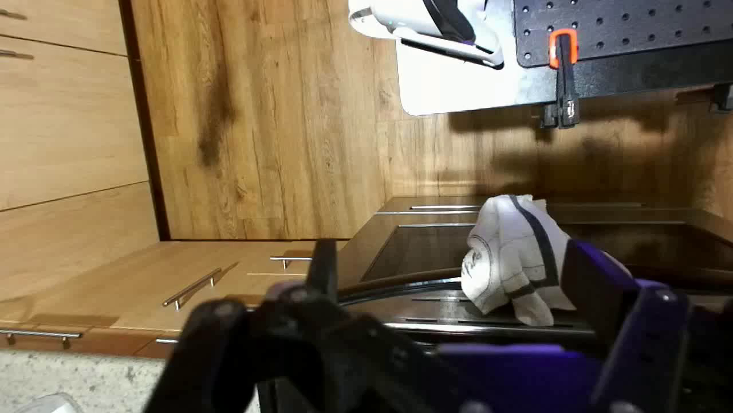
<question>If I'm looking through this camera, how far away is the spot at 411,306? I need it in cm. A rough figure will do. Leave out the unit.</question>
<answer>54</answer>
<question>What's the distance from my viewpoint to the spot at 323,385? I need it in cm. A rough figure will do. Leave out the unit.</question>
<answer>10</answer>
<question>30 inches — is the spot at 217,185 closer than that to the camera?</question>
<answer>no</answer>
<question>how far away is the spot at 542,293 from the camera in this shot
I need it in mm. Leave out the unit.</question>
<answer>463</answer>
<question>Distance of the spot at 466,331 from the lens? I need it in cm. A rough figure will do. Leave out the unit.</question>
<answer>48</answer>
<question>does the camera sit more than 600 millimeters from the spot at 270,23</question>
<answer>yes</answer>
